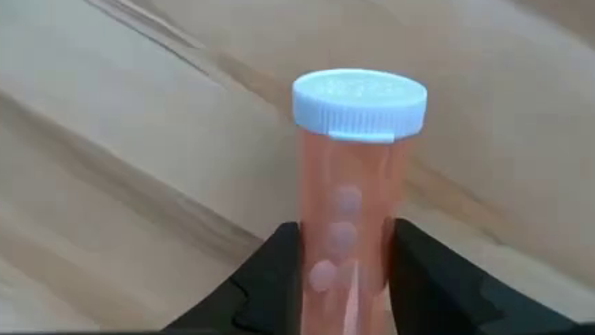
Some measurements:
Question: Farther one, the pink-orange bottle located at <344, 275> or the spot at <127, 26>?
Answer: Between the pink-orange bottle located at <344, 275> and the spot at <127, 26>, the greater distance from the camera belongs to the spot at <127, 26>.

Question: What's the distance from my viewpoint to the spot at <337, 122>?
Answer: From the look of it, the spot at <337, 122> is 3.2 in from the camera.

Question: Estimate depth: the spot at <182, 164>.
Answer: In camera coordinates, the spot at <182, 164> has a depth of 5.2 in.

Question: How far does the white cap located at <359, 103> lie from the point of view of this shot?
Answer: The range from the camera to the white cap located at <359, 103> is 3.2 in.

